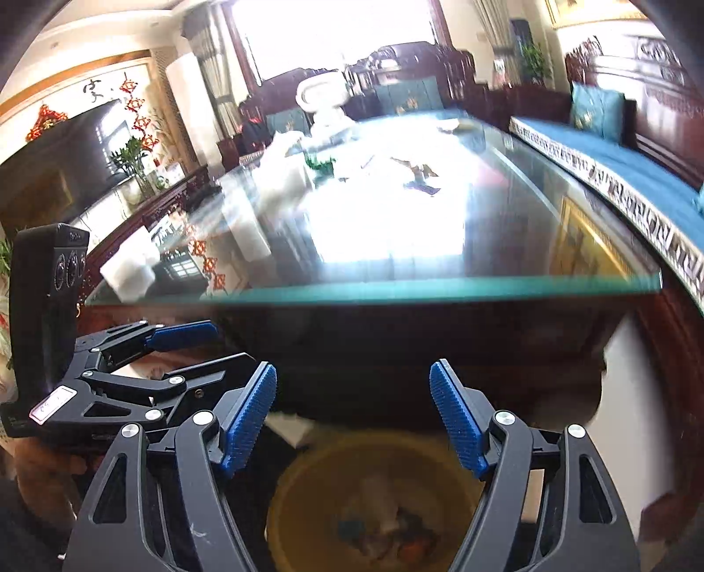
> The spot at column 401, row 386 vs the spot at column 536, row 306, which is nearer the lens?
The spot at column 536, row 306.
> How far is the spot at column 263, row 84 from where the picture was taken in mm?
The spot at column 263, row 84 sits about 1899 millimetres away.
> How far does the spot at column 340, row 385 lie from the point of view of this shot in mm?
314 millimetres from the camera.
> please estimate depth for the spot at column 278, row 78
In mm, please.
That's 1841 millimetres.
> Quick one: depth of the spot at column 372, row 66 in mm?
1693 millimetres or so.
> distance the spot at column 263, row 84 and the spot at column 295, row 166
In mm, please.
Roughly 2455 millimetres.
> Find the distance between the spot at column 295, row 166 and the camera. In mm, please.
Maybe 400 millimetres.
